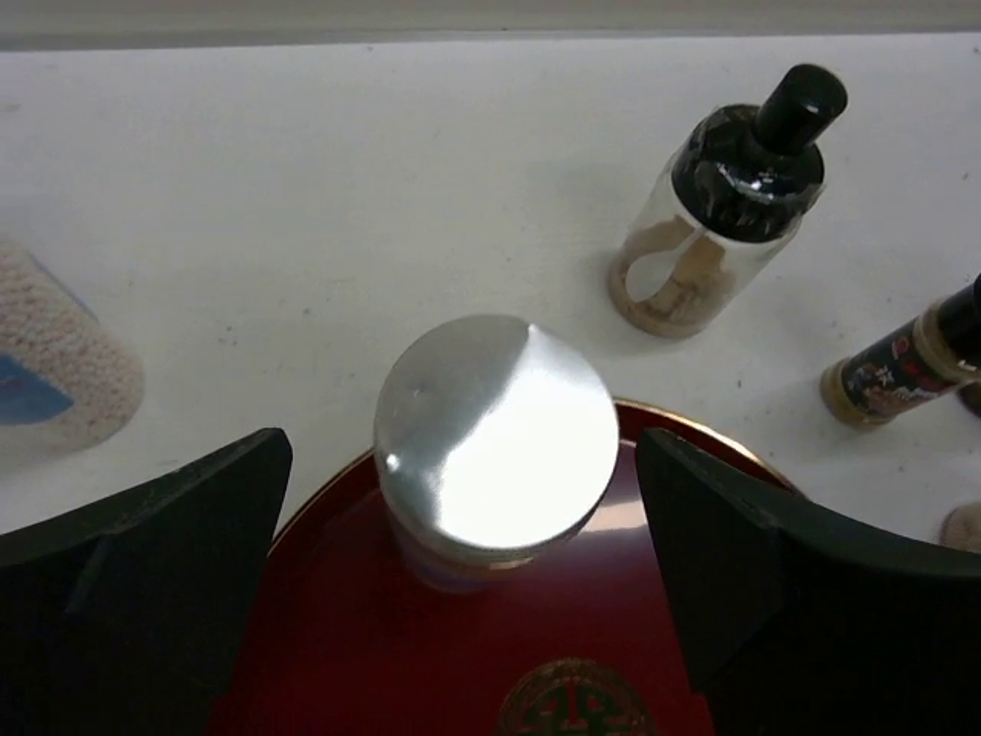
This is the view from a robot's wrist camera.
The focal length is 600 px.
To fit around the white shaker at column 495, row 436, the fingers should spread 5.9 cm.
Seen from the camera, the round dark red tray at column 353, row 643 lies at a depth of 25.3 cm.
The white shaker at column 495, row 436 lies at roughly 13.8 cm from the camera.
